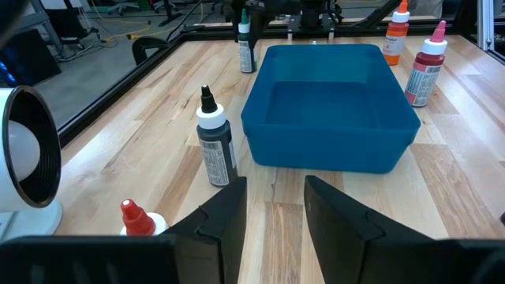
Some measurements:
Operator: What move in the plane normal to the approach direction makes the tool tip face the red-tipped bottle @ <138, 221> head-on in m? Answer in JSON. Count right and up as positive.
Robot: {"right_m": -0.072, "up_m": -0.030}
Operator: With 0.07 metres more along my pointing direction, would I still be short of the dark bottle @ <215, 142>? Answer in JSON.
Robot: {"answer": true}
Operator: how far ahead along the gripper direction is the red-tipped bottle @ <138, 221>
Answer in m. Answer in JSON.
Robot: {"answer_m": 0.017}
Operator: Relative to my gripper, is the dark bottle @ <215, 142> on the left or the right? Answer in JSON.
Robot: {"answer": "left"}
